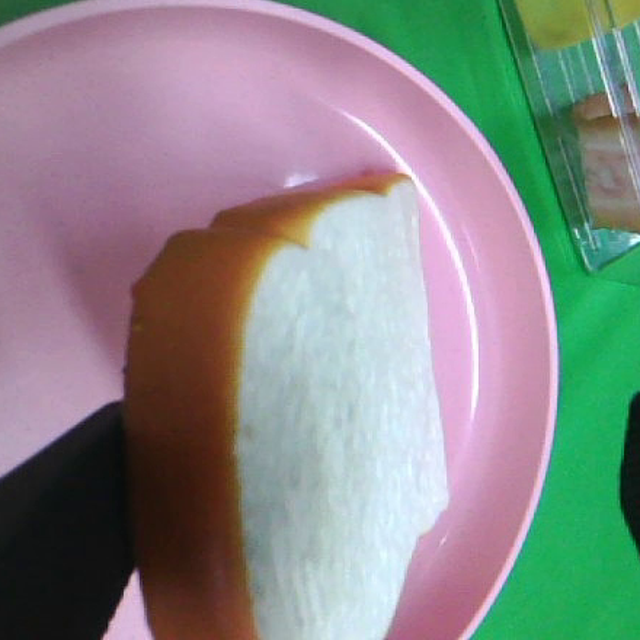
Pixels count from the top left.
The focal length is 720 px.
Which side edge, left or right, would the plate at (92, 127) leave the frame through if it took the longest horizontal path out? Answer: right
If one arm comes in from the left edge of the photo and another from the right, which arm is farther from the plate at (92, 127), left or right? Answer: right
